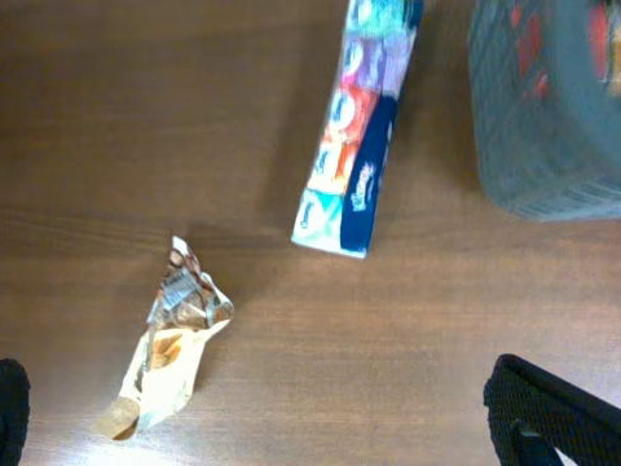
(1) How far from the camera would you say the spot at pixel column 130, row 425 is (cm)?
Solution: Approximately 40.9 cm.
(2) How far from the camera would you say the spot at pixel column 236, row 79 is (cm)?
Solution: Approximately 49.4 cm.
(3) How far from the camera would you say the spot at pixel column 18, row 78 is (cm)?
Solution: Approximately 52.7 cm.
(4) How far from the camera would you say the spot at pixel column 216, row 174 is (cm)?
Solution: Approximately 48.0 cm.
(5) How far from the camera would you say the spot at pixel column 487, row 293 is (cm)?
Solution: Approximately 43.3 cm.
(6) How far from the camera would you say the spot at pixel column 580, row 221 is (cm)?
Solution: Approximately 43.3 cm.
